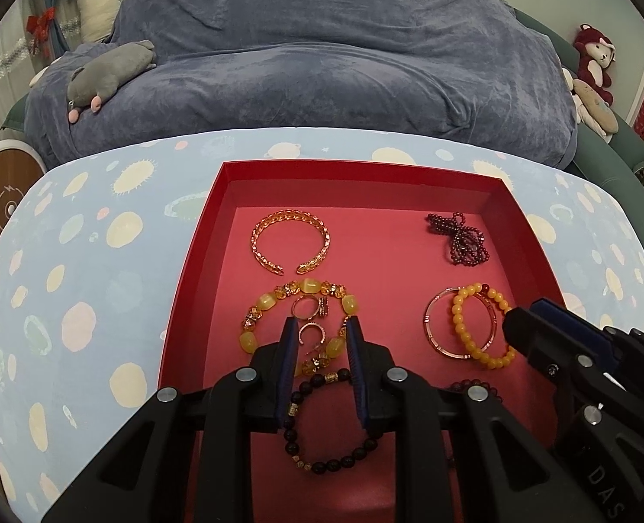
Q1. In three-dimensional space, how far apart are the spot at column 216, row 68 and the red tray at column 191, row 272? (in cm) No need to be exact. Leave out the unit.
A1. 83

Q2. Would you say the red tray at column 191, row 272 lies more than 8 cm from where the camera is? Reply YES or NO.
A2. YES.

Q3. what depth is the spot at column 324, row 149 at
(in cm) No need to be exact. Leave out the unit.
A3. 28

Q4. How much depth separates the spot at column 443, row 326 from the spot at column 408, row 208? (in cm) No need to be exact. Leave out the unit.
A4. 6

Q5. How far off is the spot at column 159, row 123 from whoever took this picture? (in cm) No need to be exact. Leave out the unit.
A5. 59

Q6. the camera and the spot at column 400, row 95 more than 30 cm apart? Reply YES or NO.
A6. YES.

